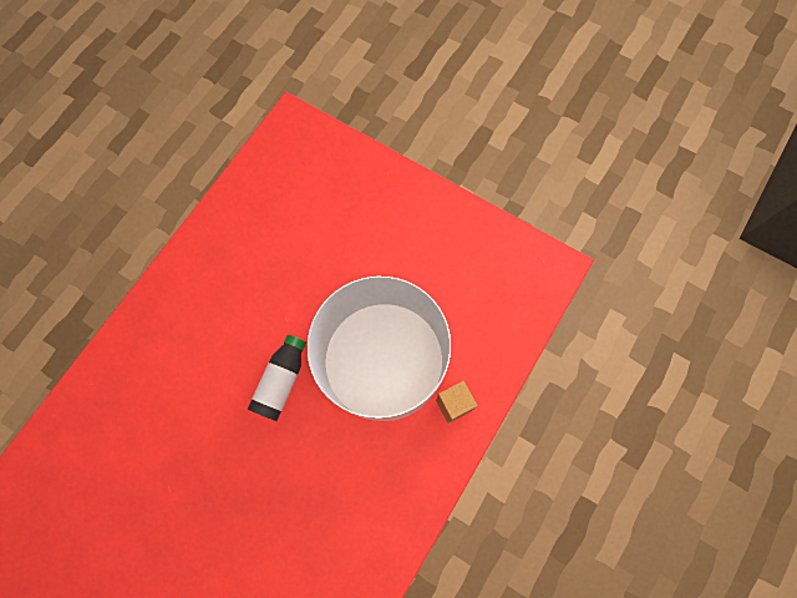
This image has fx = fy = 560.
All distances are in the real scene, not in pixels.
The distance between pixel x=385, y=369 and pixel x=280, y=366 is 14.7 cm.
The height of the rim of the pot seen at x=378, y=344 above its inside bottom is 11.9 cm.
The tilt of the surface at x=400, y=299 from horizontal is 87°.
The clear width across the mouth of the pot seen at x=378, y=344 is 17.5 cm.
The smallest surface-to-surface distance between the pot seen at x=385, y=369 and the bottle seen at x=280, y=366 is 2.6 cm.
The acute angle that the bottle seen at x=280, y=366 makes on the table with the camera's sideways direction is 68°.
